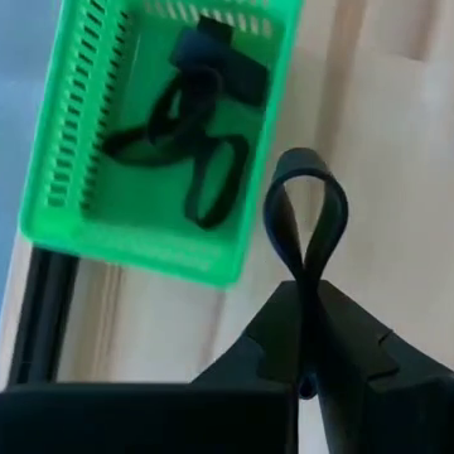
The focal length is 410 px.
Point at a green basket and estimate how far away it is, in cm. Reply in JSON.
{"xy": [102, 207], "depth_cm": 24.4}
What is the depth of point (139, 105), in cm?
24.2
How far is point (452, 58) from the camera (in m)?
0.233
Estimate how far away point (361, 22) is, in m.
0.237
